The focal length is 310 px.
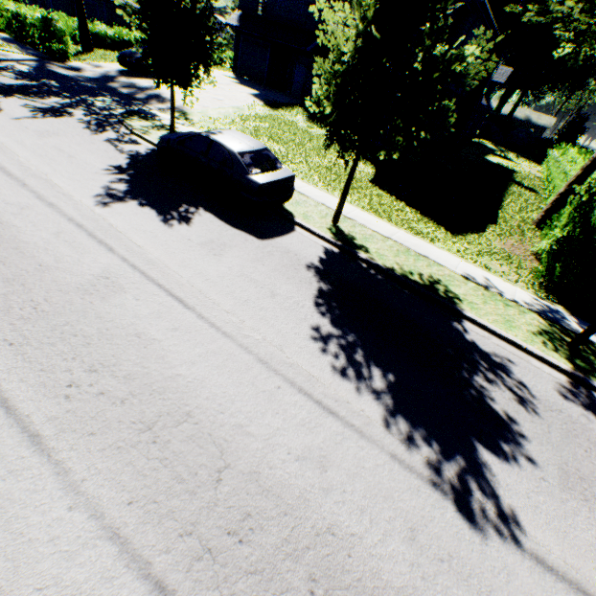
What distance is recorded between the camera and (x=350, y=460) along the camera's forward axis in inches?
163

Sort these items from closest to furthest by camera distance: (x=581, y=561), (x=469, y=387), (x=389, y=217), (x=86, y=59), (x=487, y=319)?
(x=581, y=561) → (x=469, y=387) → (x=487, y=319) → (x=389, y=217) → (x=86, y=59)

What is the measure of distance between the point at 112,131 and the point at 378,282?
38.0ft

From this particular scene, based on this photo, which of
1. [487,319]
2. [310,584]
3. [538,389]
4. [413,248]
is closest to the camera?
[310,584]

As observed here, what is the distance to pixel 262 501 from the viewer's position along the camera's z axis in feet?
11.5

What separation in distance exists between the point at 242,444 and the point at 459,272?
834 centimetres

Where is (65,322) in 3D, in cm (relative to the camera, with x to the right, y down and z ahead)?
(-359, 38, 470)

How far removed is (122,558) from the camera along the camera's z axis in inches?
113

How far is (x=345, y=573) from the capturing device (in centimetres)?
320

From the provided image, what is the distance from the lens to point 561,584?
11.9ft

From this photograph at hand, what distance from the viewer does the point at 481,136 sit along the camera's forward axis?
44.8 metres

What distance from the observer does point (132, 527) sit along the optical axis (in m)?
3.06

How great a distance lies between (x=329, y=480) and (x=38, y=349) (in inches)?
171

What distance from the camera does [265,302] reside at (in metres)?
6.25

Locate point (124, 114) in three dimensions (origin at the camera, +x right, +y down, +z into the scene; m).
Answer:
(-7.65, -8.07, 13.48)

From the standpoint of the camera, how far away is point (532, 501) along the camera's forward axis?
4.36m

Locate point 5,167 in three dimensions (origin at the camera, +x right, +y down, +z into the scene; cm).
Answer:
(-747, -333, 778)

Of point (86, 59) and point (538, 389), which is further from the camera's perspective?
point (86, 59)

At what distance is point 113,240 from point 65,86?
1423 cm

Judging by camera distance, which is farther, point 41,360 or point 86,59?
point 86,59

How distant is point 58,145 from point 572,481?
14842 mm

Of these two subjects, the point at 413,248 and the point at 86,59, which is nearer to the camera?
the point at 413,248

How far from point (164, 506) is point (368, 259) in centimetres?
717
